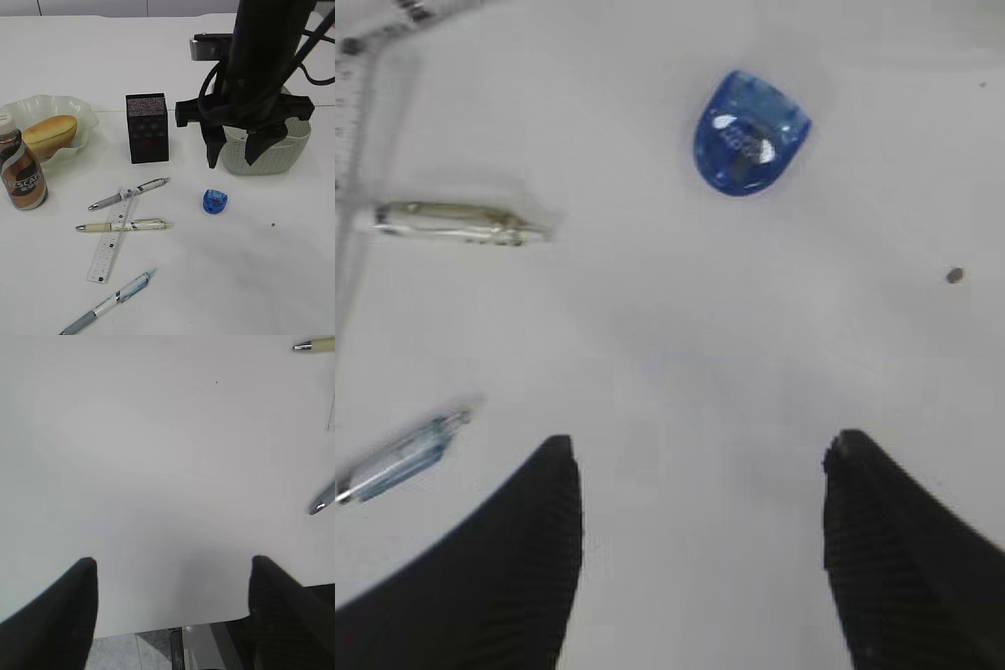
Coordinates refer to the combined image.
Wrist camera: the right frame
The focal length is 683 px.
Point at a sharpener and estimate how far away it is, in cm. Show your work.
Location: (748, 133)
Edge pixels: (711, 187), (779, 89)
Apparent span = sqrt((779 - 711)**2 + (187 - 89)**2) = 119 px
True span ~ 4.3 cm
Depth = focal length * true span / apparent span = 683 * 4.3 / 119 = 24.7 cm
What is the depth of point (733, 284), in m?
0.273
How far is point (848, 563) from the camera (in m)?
0.106
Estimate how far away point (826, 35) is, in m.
0.253
